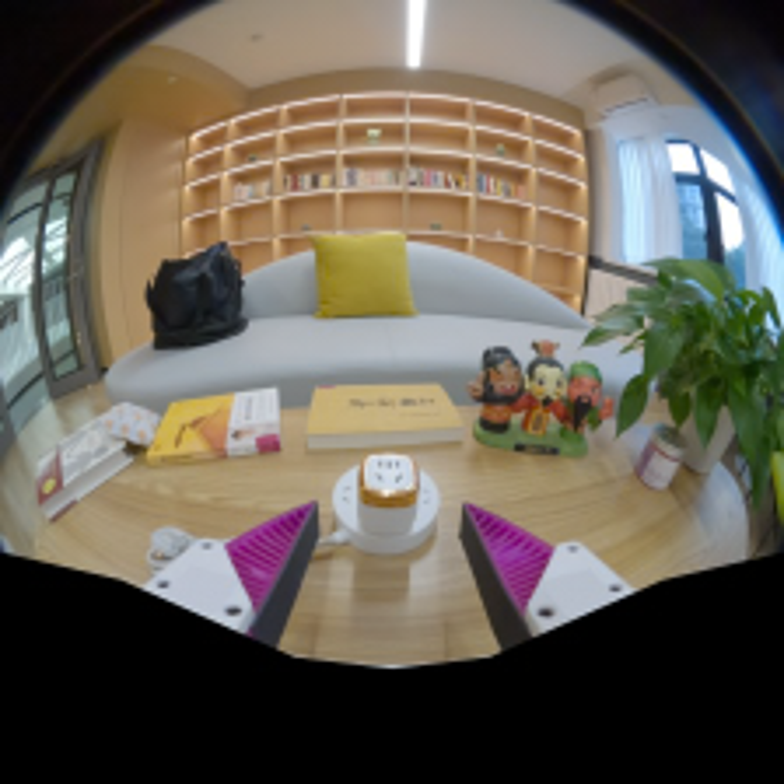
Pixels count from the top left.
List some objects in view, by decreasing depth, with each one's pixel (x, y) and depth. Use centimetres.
- wooden bookshelf: [498, 183]; 216.3 cm
- light gray sofa: [467, 306]; 126.5 cm
- yellow pillow: [358, 274]; 113.3 cm
- black bag: [197, 299]; 80.3 cm
- yellow hardcover book: [337, 414]; 40.6 cm
- yellow hardcover book: [246, 421]; 38.9 cm
- colorful figurine: [498, 386]; 36.3 cm
- colorful figurine: [544, 379]; 35.2 cm
- colorful figurine: [586, 383]; 34.5 cm
- white round power strip: [365, 526]; 22.1 cm

